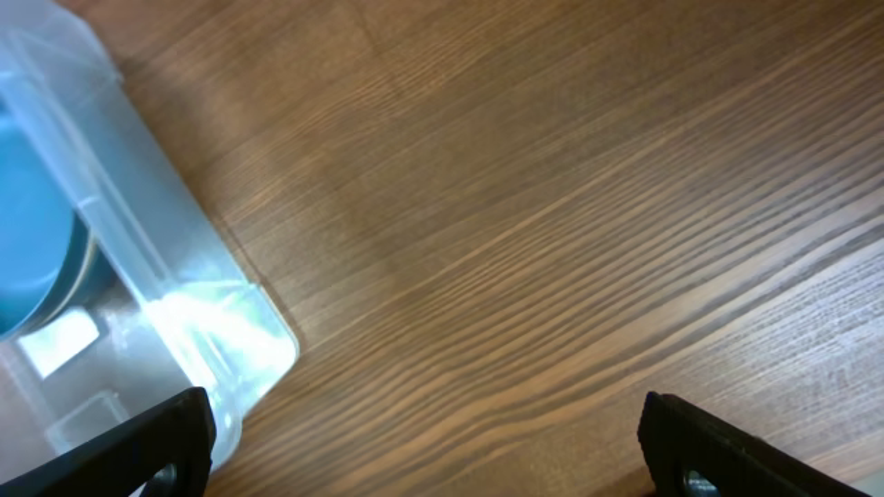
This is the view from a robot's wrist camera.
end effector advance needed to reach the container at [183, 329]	0.12 m
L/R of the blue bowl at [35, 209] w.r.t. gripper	Left
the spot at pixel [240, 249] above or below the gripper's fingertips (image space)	Above
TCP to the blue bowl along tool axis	0.26 m
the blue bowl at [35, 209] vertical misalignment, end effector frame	Down 0.05 m
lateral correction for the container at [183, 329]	Left
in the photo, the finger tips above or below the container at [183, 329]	Below
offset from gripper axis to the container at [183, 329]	Left 0.14 m and down 0.07 m
